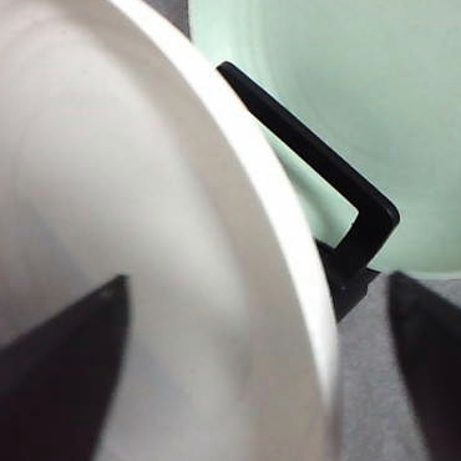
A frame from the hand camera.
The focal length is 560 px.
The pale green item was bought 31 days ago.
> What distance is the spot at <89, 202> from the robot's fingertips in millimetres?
82
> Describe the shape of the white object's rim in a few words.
Smoothly curved, like an arc
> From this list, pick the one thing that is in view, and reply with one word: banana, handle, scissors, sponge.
Handle
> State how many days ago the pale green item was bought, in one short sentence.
The pale green item was bought 31 days ago.
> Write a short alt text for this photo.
Close-up of a white curved object near a black handle
